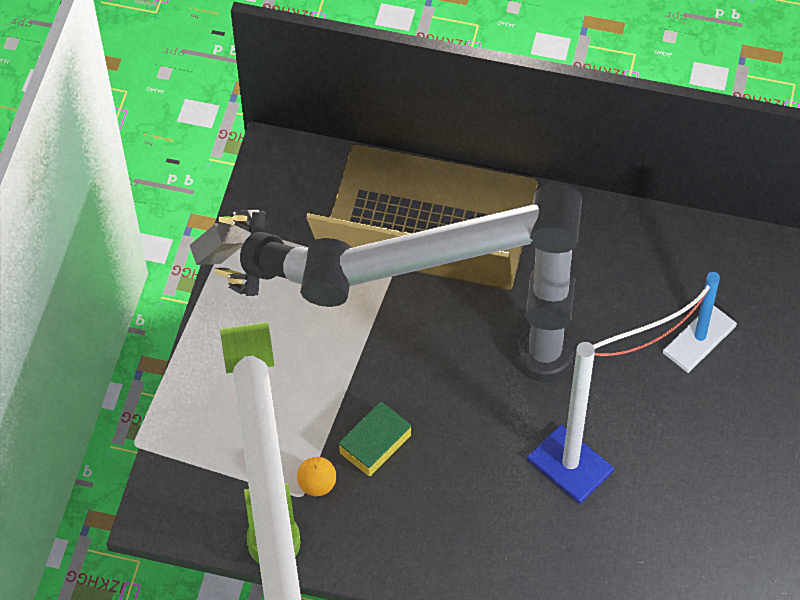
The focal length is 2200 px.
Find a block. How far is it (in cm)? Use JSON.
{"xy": [217, 244], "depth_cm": 344.5}
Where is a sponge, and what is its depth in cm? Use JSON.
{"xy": [375, 438], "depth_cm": 354.3}
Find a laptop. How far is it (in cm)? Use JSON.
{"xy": [423, 206], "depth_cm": 379.5}
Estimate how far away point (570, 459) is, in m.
3.507
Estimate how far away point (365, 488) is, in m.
3.537
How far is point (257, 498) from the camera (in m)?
3.014
